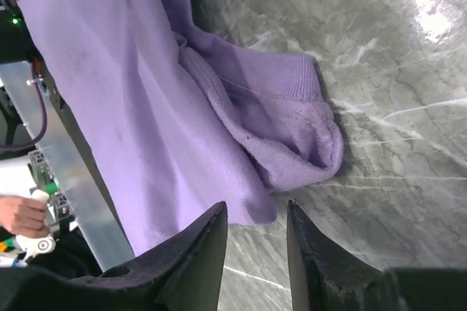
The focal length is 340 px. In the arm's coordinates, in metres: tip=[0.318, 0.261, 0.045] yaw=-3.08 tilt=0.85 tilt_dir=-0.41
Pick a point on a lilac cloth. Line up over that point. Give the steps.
Lilac cloth: at (195, 121)
Where the gripper would land: (263, 206)
Offset right in the image ≈ -0.034 m
Offset up in the image ≈ 0.033 m
Image right, in the arm's axes = (cos(yaw), sin(yaw)) = (cos(-3.08), sin(-3.08)) = (-0.998, -0.062)
Image up, in the arm's axes = (-sin(yaw), cos(yaw)) = (0.062, -0.998)
Move = offset right × image right + offset up × image up = -0.034 × (-0.998, -0.062) + 0.033 × (0.062, -0.998) = (0.036, -0.031) m
Target = tip + move = (0.318, 0.261) + (0.036, -0.031) = (0.354, 0.230) m
Distance to move = √(0.036² + (-0.031)²) = 0.048 m
Already lined up (within 0.02 m)? 0.048 ≥ 0.02, so no
